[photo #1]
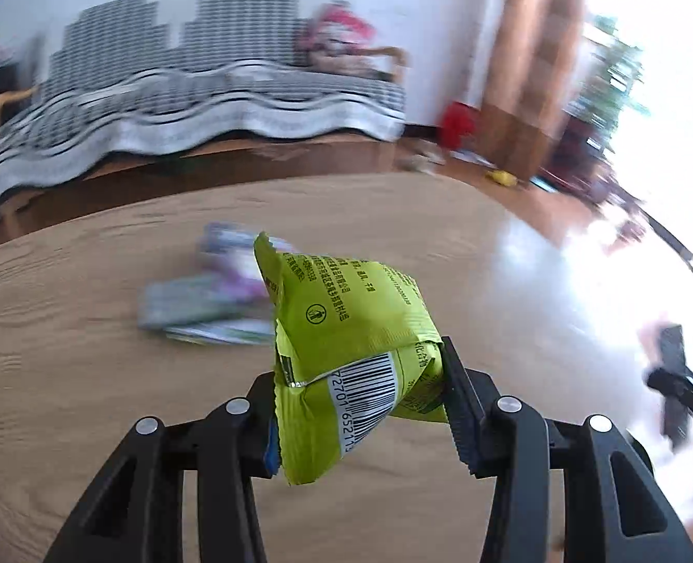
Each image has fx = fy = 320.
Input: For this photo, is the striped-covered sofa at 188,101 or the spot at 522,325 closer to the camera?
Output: spot at 522,325
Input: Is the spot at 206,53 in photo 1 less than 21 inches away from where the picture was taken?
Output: no
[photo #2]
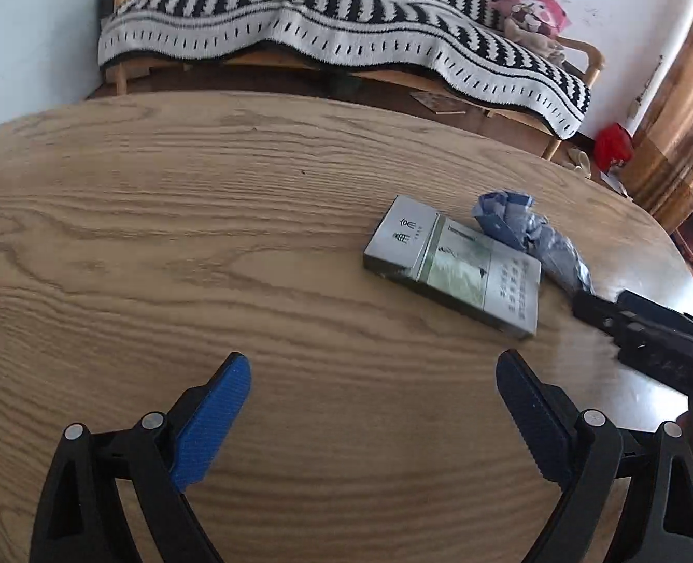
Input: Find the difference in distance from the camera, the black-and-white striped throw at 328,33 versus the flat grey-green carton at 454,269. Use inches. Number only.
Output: 18.7
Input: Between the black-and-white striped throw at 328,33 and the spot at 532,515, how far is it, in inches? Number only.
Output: 36.8
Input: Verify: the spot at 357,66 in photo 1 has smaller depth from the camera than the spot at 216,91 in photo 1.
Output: no
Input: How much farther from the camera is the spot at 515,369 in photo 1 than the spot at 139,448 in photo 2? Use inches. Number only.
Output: 8.0
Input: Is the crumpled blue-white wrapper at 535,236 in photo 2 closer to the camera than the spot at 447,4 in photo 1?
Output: yes
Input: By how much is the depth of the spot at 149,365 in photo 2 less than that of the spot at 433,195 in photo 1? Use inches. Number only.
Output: 14.7
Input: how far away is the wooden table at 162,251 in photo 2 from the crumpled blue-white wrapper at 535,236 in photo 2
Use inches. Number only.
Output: 8.7
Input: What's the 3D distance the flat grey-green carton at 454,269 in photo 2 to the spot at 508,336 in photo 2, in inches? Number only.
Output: 1.9
